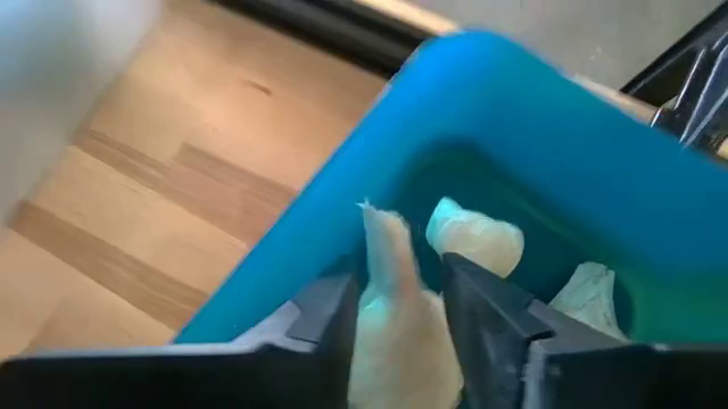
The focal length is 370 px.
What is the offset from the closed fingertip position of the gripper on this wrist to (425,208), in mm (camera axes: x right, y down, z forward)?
(9, -17, 19)

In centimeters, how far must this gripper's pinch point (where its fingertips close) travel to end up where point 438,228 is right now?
2.3

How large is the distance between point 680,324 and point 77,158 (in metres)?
0.255

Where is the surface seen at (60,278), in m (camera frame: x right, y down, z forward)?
(-0.131, 0.031, 0.155)

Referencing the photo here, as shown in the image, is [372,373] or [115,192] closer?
[372,373]

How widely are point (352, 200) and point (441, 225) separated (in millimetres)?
38

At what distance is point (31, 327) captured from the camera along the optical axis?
150 millimetres

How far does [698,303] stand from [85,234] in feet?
0.793

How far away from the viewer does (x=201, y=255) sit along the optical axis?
157 mm

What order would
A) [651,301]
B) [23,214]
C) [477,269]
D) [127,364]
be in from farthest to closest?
[23,214] > [651,301] > [477,269] > [127,364]

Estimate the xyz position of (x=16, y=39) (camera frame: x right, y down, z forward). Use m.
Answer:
(-0.171, -0.080, 0.177)

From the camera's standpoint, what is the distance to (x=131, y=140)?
17.0 cm

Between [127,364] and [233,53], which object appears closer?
[127,364]

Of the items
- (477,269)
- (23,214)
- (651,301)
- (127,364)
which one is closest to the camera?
(127,364)

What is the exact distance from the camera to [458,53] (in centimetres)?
10.2

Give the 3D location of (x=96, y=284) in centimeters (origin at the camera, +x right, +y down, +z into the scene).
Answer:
(-11.6, 3.3, 15.4)

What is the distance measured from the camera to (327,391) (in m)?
0.061

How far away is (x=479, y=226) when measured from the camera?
121mm

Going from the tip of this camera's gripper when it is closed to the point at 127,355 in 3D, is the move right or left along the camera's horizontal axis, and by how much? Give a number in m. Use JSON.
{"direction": "left", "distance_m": 0.033}

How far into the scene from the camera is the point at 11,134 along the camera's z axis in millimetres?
161

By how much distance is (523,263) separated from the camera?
0.135 meters

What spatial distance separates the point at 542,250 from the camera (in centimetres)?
13.4

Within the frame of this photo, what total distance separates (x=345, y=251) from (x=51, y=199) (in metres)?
0.150

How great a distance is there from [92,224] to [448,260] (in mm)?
156

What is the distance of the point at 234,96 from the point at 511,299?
6.06 inches

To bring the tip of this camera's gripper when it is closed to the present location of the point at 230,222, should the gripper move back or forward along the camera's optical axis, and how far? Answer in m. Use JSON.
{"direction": "forward", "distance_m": 0.051}

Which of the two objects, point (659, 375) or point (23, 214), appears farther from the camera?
point (23, 214)
